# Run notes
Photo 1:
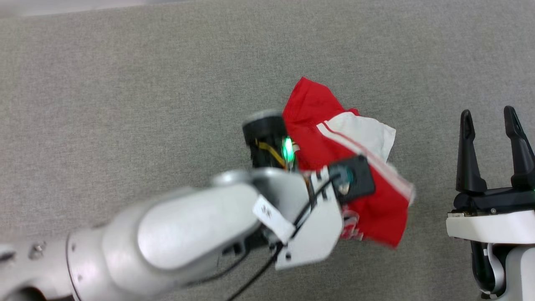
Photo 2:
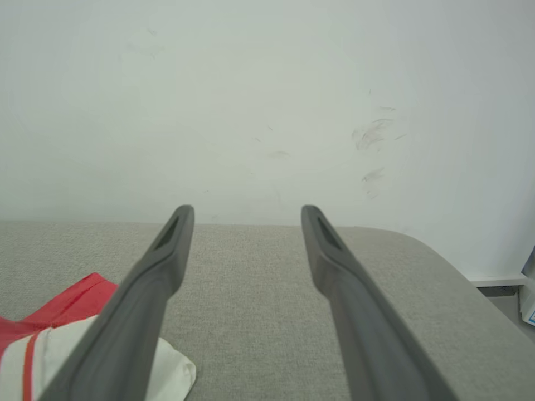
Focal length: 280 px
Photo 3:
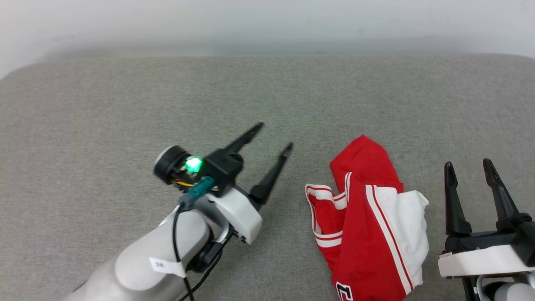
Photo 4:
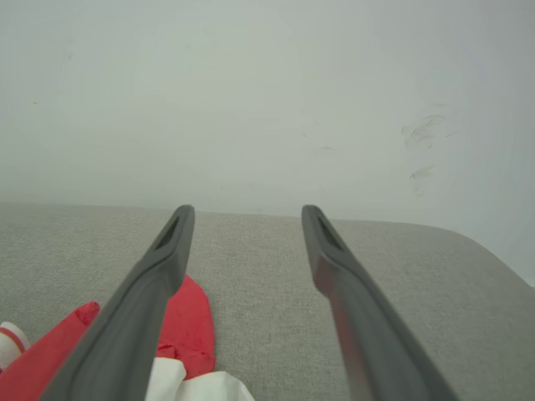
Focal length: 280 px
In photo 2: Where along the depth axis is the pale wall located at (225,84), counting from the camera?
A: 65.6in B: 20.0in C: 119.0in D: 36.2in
B
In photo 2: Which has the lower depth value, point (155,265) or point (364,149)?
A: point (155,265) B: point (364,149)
A
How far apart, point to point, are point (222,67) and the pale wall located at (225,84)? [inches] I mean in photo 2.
1.2in
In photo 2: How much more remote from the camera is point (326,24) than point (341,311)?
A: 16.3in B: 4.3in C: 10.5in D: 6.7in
A
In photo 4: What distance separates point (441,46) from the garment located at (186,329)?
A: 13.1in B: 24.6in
B
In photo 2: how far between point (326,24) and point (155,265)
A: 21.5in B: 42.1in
A
